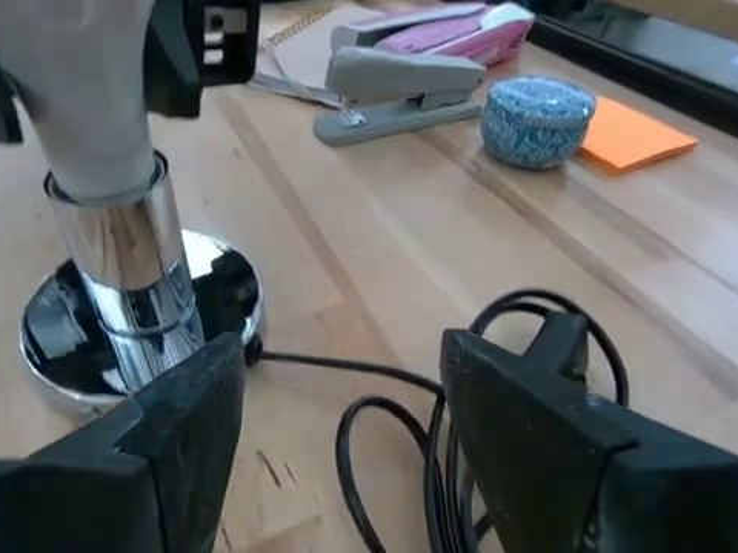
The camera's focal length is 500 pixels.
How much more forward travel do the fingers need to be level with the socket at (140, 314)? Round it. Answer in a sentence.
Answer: In the gripper's forward direction, the gap from the tips to the socket at (140, 314) measures 7 cm.
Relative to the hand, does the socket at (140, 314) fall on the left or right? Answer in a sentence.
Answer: Horizontally, the socket at (140, 314) is offset from the gripper to the left.
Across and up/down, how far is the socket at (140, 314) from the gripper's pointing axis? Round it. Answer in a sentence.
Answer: Aligning the claw with the socket at (140, 314) in the end effector's frame takes 7 cm left and 2 cm down.
